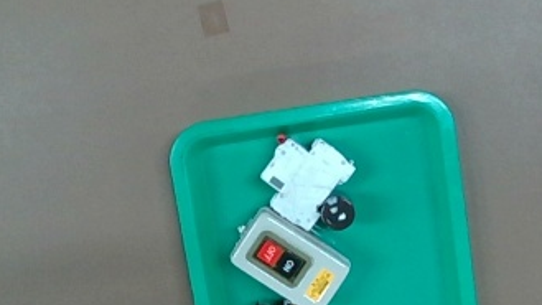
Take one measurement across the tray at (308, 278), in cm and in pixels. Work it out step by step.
Real span: about 26.4 cm
Endpoints: (193, 296), (470, 255)
Apparent span = sqrt((470 - 193)^2 + (296 - 255)^2) = 280 px
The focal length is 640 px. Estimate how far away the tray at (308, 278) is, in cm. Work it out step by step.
Distance from the camera = focal length * real span / apparent span = 640 * 26.4 / 280 = 60.3 cm
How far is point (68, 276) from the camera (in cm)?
62.3
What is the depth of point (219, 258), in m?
0.618
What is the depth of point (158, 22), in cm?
59.5
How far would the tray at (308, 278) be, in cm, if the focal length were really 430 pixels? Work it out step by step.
Distance from the camera = focal length * real span / apparent span = 430 * 26.4 / 280 = 40.5 cm
